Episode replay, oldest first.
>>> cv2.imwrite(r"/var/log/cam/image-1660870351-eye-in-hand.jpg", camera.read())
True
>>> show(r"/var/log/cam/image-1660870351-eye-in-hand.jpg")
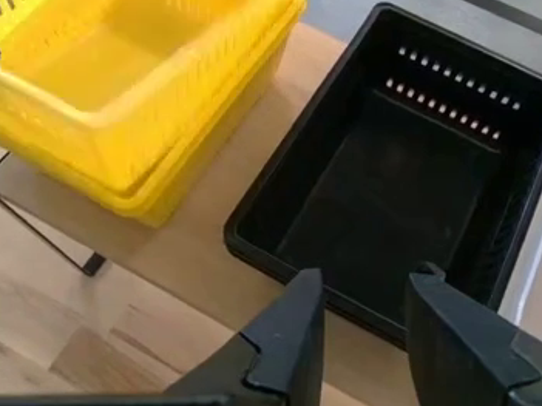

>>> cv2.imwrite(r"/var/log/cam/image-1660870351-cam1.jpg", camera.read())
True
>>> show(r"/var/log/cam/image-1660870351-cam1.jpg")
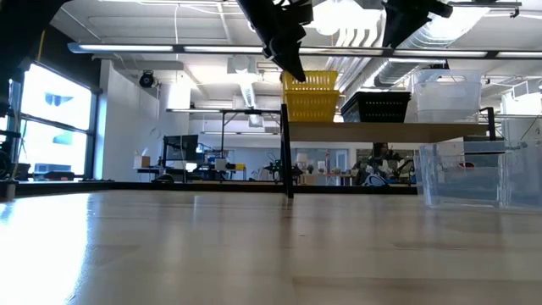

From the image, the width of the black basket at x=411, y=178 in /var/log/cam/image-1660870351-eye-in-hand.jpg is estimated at 115 mm.
